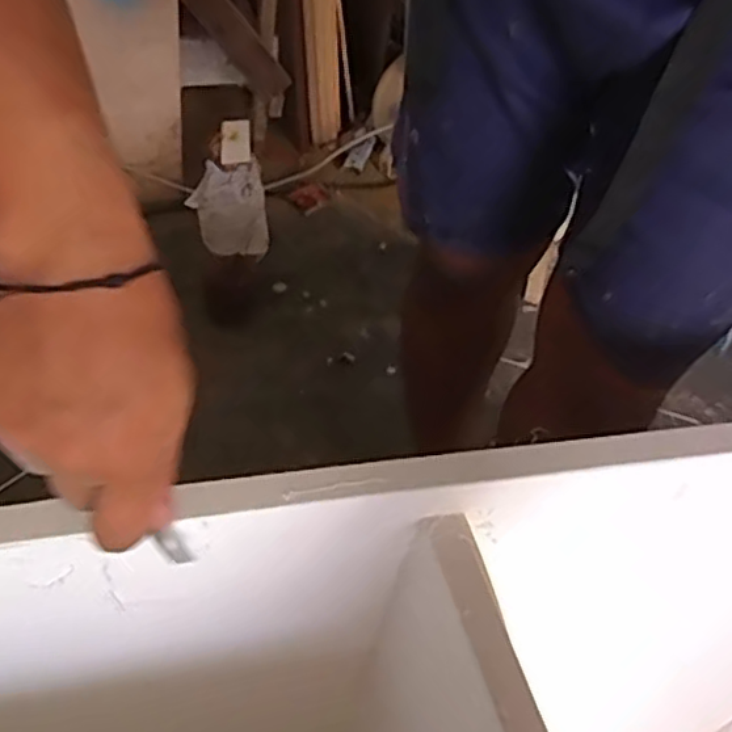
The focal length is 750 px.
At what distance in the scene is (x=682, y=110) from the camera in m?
0.474

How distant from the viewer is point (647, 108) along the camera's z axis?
478 mm

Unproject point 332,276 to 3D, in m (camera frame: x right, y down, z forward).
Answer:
(-0.069, -0.168, 1.370)

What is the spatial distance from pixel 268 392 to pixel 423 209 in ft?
1.785

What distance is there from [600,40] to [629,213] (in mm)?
109

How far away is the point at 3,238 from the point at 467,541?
0.820 ft

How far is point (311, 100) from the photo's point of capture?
161.3 centimetres

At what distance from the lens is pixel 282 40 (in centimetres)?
146.9

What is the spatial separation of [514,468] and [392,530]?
2.61 inches

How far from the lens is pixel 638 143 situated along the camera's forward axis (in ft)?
1.586

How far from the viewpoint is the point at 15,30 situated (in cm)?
23.9

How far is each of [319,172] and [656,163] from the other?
3.774 ft

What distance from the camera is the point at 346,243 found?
1.450 meters

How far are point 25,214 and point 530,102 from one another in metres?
0.403

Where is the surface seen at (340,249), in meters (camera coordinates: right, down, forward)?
(-0.057, -0.226, 1.435)

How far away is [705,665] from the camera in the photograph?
2.645 feet

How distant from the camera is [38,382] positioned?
0.831 ft

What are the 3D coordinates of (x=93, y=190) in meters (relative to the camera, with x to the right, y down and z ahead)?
(-0.099, -0.064, 0.257)
